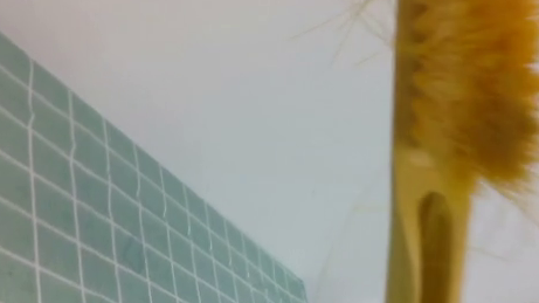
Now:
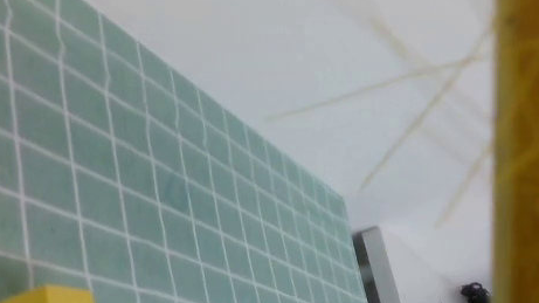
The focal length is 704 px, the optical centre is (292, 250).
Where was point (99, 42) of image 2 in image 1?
[68, 113]
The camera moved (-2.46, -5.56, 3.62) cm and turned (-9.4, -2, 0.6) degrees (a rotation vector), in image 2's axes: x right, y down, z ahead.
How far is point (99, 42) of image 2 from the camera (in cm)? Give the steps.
Match in image 1: (68, 113)
Lens distortion: small
Corrected for the turn = (68, 113) rotated by (9.4, 2, -0.6) degrees = (83, -7)
Parallax in y = -7 − 42 = -49 px
Pixels from centre = -7 − 250 = -257 px
Depth = (focal length × move down − pixels from centre × move ahead) / parallax = (704 × (-5.56) − (-257) × 3.62) / (-49) = (-3914.24 − (-930.34)) / (-49) = -2983.9 / (-49) = 60.9 cm
